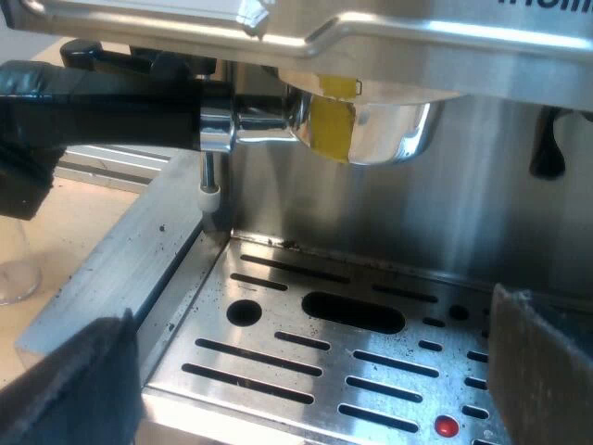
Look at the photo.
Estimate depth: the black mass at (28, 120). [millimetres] about 223 millimetres
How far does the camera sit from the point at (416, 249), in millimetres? about 323 millimetres
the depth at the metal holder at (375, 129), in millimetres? about 193 millimetres
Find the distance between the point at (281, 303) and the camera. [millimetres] about 311 millimetres
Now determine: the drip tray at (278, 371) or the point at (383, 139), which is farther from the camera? the drip tray at (278, 371)
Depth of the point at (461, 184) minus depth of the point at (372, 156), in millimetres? about 89 millimetres
